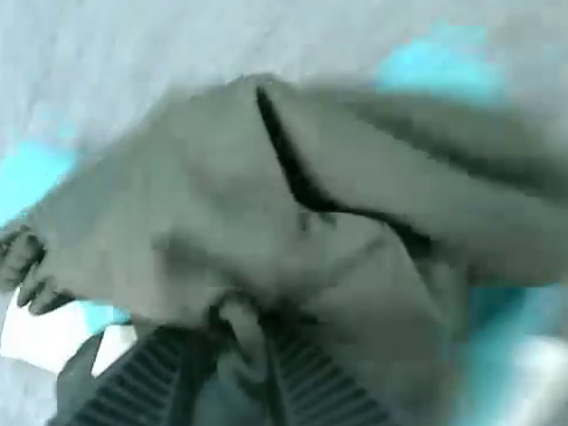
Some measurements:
**Question:** Which of the two, the dark grey shirt @ 274,207 or the spot at 16,20, is further from the camera?
**Answer:** The spot at 16,20 is more distant.

**Question:** What is the distance between the camera and the spot at 201,337? Answer in cm. No need to be exact.
**Answer:** 12 cm, roughly.

**Question:** How far is the spot at 372,57 from me, looking through this camera? Answer in cm. No need to be exact.
**Answer:** The spot at 372,57 sits about 25 cm away.

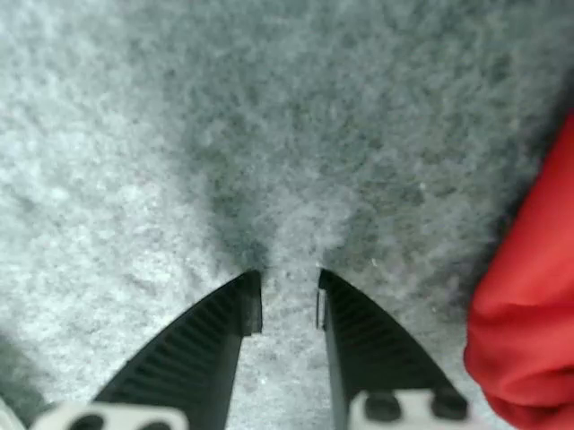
**Question:** Which of the two, the spot at 439,395 or the spot at 322,208, is further from the camera?
**Answer:** The spot at 322,208 is more distant.

**Question:** What is the distance between the camera and the spot at 42,56? Answer in cm. No need to be exact.
**Answer:** 7 cm, roughly.

**Question:** How far is the tabletop @ 269,135 from me, looking through this camera? Answer in cm. No need to be exact.
**Answer:** The tabletop @ 269,135 sits about 9 cm away.

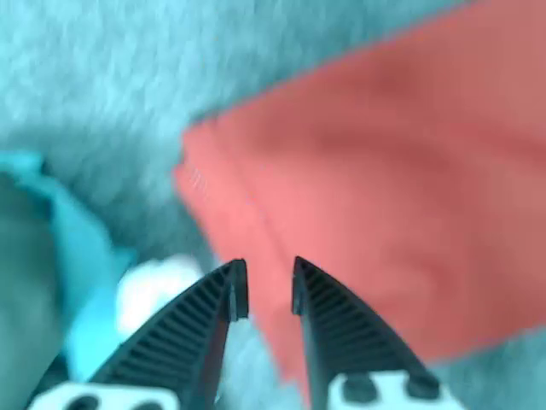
**Question:** Which of the two, the teal shirt @ 82,282 or the spot at 192,307, is further from the camera?
**Answer:** The teal shirt @ 82,282 is more distant.

**Question:** What is the distance between the camera and the spot at 239,360? Answer in cm. No need to be exact.
**Answer:** 21 cm, roughly.

**Question:** How far is the spot at 245,344 from me, looking through this camera? Answer in cm. No need to be exact.
**Answer:** The spot at 245,344 sits about 21 cm away.

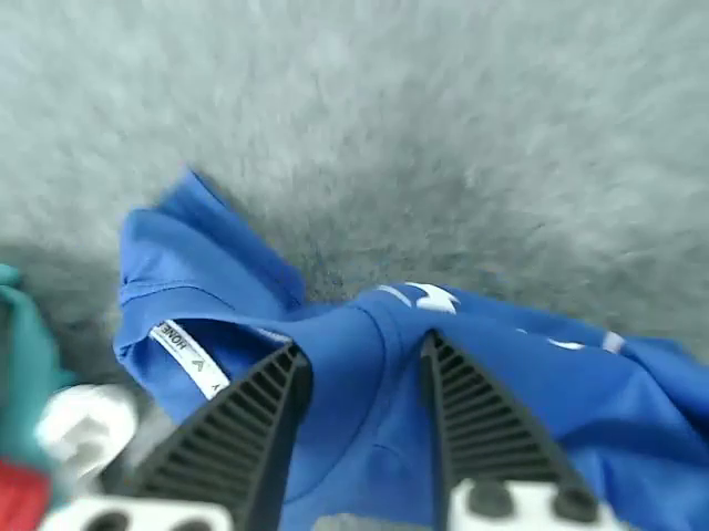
**Question:** Which of the two, the spot at 516,66 or the teal cloth @ 17,354, is further from the camera?
**Answer:** The spot at 516,66 is more distant.

**Question:** What is the distance between the camera and the spot at 338,208? Answer in cm. No need to be exact.
**Answer:** 29 cm, roughly.

**Question:** How far is the spot at 300,25 from me, looking through this camera? Answer in cm. No need to be exact.
**Answer:** The spot at 300,25 sits about 30 cm away.

